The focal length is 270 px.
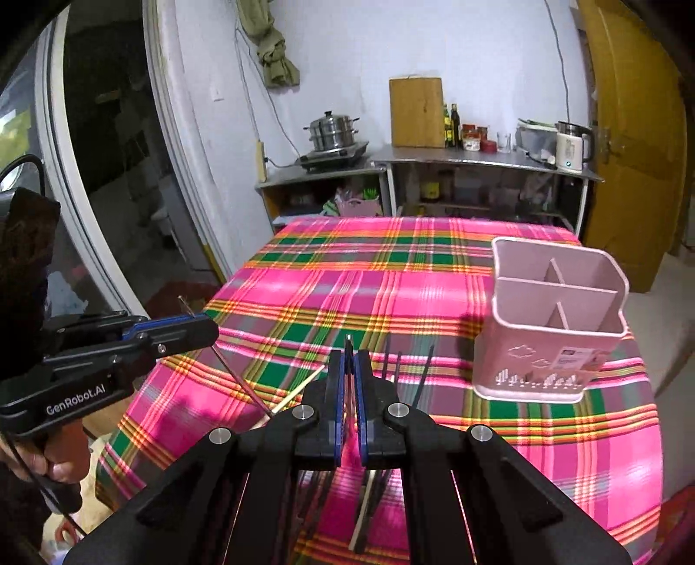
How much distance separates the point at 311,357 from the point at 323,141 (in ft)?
4.248

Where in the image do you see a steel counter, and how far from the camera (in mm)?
(478,159), 1030 mm

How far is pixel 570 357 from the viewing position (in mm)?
175

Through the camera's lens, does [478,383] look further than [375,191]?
No

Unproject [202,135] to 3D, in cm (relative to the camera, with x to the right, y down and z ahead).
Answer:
(-68.8, -74.9, 98.3)

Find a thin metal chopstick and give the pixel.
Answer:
(348,343)

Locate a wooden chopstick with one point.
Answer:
[300, 389]

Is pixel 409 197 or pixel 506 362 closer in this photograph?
pixel 506 362

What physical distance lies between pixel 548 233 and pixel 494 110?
3.831 ft

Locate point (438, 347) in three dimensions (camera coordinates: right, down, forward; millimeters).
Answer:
(115, 68, 314)

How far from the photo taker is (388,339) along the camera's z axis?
0.343 m

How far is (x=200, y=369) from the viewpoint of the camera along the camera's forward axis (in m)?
0.352

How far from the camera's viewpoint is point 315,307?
41.5 centimetres

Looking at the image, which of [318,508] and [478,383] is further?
[478,383]

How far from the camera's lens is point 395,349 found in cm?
32.8

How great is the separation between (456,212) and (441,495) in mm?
1679

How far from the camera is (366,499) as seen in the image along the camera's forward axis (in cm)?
18.8

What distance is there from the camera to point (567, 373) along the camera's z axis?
188 millimetres

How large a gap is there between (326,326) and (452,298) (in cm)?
19.1

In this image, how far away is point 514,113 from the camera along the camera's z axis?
3.477ft
